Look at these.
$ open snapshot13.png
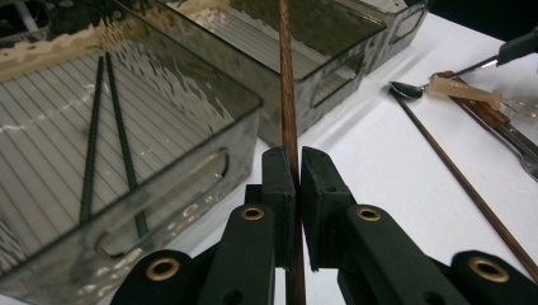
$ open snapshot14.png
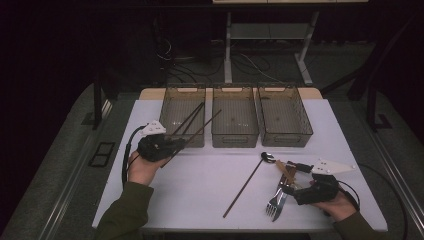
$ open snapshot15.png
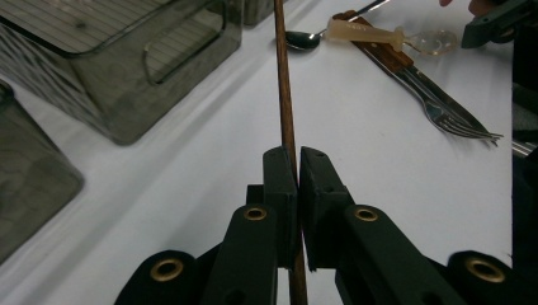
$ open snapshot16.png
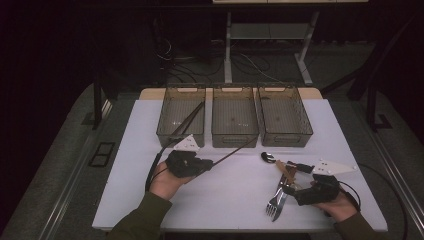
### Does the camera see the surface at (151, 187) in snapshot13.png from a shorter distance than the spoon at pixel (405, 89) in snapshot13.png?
yes

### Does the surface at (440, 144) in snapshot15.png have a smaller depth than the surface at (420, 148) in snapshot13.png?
yes

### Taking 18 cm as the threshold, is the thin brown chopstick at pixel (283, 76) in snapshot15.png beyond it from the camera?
no

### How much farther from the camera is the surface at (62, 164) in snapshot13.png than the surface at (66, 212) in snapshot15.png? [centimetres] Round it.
5 cm

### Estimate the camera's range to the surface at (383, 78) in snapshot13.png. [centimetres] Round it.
around 35 cm

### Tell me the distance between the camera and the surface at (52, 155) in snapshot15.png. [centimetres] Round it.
around 14 cm

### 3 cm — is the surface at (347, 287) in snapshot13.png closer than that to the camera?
no

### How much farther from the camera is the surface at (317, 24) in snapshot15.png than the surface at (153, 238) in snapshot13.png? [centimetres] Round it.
14 cm

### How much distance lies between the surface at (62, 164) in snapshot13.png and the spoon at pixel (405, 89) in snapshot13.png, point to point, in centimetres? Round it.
around 34 cm

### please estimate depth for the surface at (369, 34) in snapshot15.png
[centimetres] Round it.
around 27 cm

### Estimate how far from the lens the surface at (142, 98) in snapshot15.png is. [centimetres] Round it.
around 18 cm

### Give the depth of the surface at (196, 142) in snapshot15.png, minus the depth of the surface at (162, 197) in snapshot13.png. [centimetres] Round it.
3 cm

